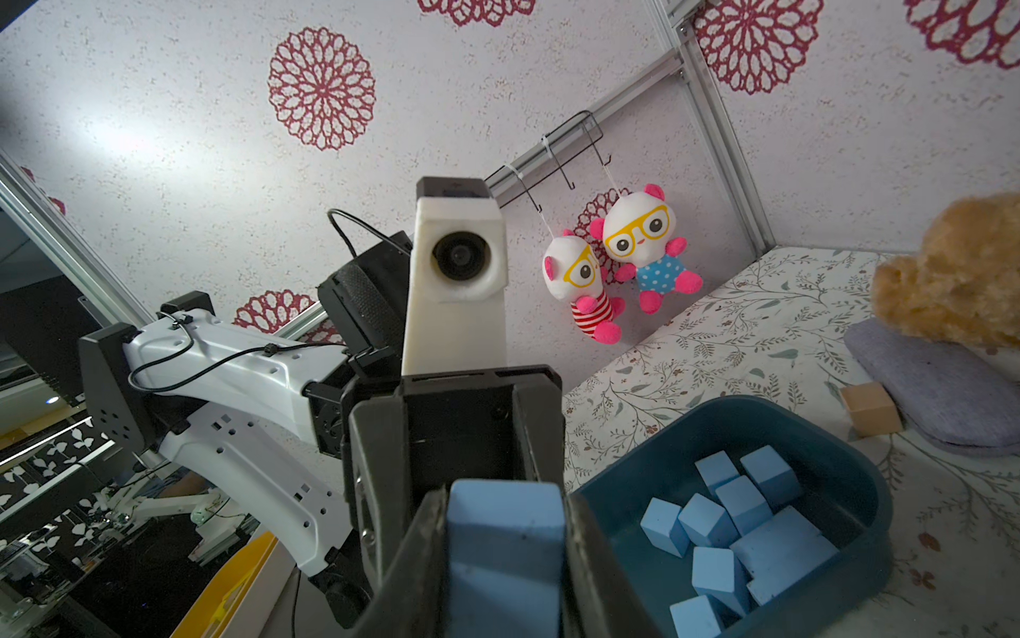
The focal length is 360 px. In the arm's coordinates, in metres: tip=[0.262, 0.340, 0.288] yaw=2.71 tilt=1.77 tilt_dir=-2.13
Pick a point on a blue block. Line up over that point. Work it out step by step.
Blue block: pixel (664, 530)
Spot straight below the gripper: (508, 515)
Error right in the picture ~ 0.023 m
Error up in the picture ~ 0.191 m, ignoring height (the point only appears below the landing spot because of the viewpoint)
Picture right, in the arm's axes = (cos(yaw), sin(yaw)) = (cos(2.71), sin(2.71)) = (-0.908, 0.418)
Picture up, in the arm's axes = (-sin(yaw), cos(yaw)) = (-0.418, -0.908)
Move = error right * picture right + error up * picture up = 0.023 * (-0.908, 0.418) + 0.191 * (-0.418, -0.908) = (-0.101, -0.164) m
Goal = tip + move = (0.262, 0.340) + (-0.101, -0.164) = (0.161, 0.176) m
Length of the move = sqrt((-0.101)**2 + (-0.164)**2) = 0.193 m
Lined up before moving (within 0.02 m)? 0.193 >= 0.02, so no
